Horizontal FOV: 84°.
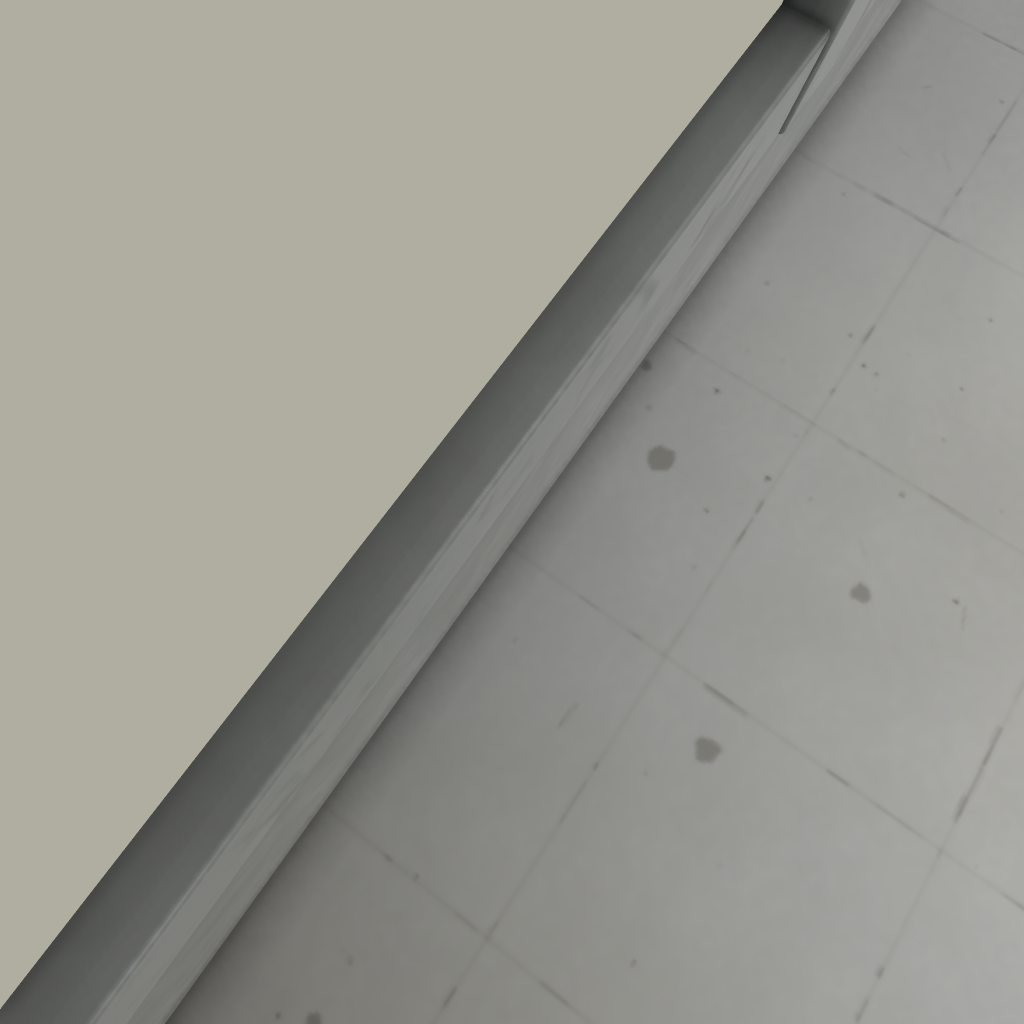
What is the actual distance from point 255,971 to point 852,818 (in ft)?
1.83

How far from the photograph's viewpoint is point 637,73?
4.94 inches

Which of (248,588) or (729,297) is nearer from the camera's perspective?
(248,588)

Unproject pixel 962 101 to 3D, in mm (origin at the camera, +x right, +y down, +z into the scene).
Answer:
(563, -513, 703)

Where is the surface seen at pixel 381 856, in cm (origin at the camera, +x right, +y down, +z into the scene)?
(-12.0, 31.8, 51.9)

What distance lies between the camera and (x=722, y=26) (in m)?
0.16

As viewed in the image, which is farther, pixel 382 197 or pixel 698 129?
pixel 698 129

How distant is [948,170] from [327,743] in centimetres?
91.3

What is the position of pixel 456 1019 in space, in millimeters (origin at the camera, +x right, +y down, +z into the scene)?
(-48, 443, 491)

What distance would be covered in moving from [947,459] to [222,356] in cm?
73.2

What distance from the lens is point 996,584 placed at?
1.878 ft

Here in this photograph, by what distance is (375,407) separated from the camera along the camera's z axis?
11.3cm

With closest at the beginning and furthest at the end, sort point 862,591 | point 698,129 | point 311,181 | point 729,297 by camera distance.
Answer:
1. point 311,181
2. point 698,129
3. point 862,591
4. point 729,297

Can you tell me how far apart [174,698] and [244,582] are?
0.095 ft

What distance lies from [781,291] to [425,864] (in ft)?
2.32

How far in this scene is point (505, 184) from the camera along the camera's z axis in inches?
4.10

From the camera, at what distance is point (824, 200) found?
0.67 meters

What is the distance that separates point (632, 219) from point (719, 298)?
20.82 inches

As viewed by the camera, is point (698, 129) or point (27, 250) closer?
point (27, 250)

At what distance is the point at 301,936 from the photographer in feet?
1.66

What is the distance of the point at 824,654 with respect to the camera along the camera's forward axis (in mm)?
558

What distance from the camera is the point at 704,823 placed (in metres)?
0.52

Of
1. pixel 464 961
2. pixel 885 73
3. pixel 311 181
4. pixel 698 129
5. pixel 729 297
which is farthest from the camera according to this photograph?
pixel 885 73
